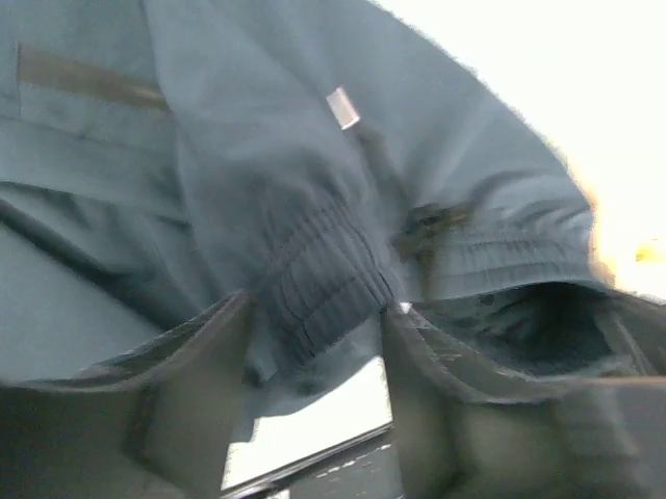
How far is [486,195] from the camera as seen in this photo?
0.26 m

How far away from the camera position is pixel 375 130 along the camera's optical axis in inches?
9.20

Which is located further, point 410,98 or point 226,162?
point 410,98

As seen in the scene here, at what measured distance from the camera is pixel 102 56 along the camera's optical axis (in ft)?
0.66

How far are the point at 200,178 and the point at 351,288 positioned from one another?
9.9 cm

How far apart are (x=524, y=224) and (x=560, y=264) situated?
0.04 metres

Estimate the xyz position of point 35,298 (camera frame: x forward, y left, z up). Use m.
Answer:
(0.187, 0.137, -0.022)

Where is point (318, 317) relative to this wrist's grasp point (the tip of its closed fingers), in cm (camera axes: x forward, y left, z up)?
(1.6, -0.1, -0.9)

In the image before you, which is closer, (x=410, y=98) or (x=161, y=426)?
(x=161, y=426)

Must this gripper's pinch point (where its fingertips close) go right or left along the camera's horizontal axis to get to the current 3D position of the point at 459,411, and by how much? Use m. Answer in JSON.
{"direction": "right", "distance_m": 0.025}

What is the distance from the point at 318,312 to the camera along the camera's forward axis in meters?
0.17

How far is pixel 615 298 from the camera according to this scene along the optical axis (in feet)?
0.71

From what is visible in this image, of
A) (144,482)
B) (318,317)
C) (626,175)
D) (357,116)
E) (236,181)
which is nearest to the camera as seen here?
(144,482)

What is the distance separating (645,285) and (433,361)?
1.501 feet

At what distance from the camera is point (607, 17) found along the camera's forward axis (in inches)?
15.24

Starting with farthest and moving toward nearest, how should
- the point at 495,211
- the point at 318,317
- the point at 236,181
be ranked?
the point at 495,211, the point at 236,181, the point at 318,317

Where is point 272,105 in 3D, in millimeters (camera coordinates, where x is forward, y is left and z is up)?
(202, 30, 73)

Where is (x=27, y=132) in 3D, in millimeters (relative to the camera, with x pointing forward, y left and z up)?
(195, 147, 58)

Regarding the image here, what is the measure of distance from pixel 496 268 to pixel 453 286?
0.03 meters

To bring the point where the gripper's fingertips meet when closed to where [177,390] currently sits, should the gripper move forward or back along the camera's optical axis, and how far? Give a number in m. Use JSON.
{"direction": "back", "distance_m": 0.068}

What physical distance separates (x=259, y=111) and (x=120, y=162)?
0.08 metres

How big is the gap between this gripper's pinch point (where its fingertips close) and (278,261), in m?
0.04

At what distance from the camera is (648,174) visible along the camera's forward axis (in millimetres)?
471

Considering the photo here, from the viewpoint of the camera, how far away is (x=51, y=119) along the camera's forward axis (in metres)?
0.20

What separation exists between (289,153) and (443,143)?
10.7cm

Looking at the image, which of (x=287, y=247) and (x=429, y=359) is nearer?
(x=429, y=359)

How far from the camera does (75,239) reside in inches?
8.22
